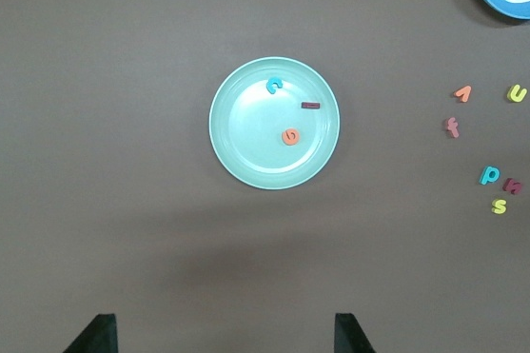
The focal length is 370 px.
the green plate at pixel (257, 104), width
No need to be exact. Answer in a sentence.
The green plate at pixel (257, 104) measures 20cm across.
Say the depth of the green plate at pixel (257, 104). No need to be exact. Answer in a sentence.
The distance between the lens and the green plate at pixel (257, 104) is 57cm.
